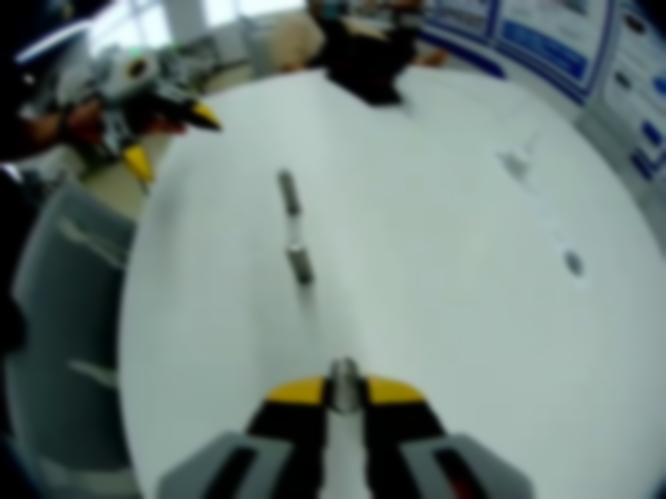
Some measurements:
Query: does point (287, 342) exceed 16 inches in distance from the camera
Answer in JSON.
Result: {"result": false}
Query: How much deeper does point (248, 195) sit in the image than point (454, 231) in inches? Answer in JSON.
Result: {"result_in": 1.9}
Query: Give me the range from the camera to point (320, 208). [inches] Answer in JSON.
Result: {"result_in": 10.9}
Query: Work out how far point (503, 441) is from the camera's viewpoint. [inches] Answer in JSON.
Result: {"result_in": 5.2}
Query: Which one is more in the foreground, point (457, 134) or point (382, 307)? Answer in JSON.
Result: {"result": "point (382, 307)"}
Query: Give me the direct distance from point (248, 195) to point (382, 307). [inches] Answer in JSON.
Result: {"result_in": 8.3}
